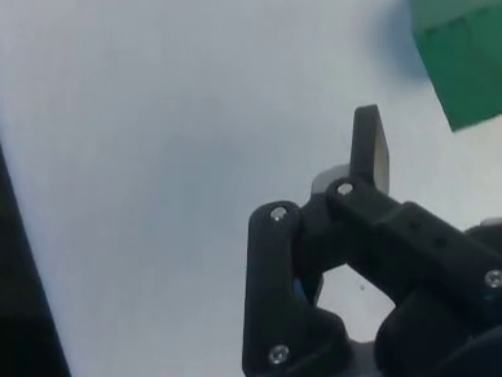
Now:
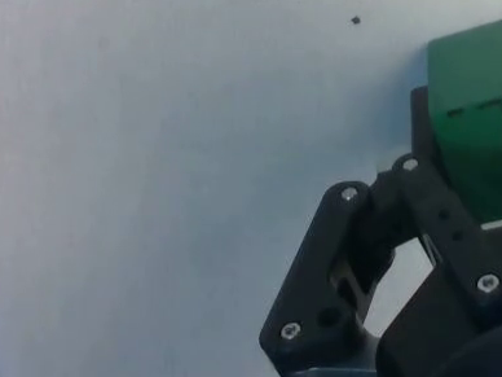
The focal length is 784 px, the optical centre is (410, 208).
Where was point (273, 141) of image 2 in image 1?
[277, 67]
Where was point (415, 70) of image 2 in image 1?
[388, 10]
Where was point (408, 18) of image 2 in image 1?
out of view
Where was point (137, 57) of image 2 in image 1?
out of view
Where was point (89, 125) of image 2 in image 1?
[134, 52]
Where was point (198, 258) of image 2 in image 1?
[215, 166]
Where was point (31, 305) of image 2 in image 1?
[79, 206]
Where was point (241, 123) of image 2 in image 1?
[252, 52]
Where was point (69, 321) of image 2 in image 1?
[108, 221]
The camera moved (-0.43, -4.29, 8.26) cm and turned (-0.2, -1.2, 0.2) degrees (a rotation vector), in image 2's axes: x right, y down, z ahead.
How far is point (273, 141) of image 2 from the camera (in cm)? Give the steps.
Match in image 1: (277, 67)
Lens distortion: small
With the camera's turn undone = (277, 67) rotated by (0.2, 1.2, -0.2) degrees = (293, 65)
Disparity in y = 65 - 141 = -76 px
Pixels from centre = 65 - 208 = -143 px
Depth = (focal length · move down - pixels from centre · move ahead) / disparity = (784 · (-4.29) - (-143) · 8.26) / (-76) = (-3363.36 - (-1181.18)) / (-76) = -2182.18 / (-76) = 28.7 cm
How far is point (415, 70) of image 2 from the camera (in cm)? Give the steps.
Match in image 1: (388, 10)
Lens distortion: small
With the camera's turn undone = (388, 10) rotated by (0.2, 1.2, -0.2) degrees = (404, 7)
Disparity in y = 7 - 70 = -63 px
Pixels from centre = 7 - 208 = -201 px
Depth = (focal length · move down - pixels from centre · move ahead) / disparity = (784 · (-4.29) - (-201) · 8.26) / (-63) = (-3363.36 - (-1660.26)) / (-63) = -1703.1 / (-63) = 27.0 cm
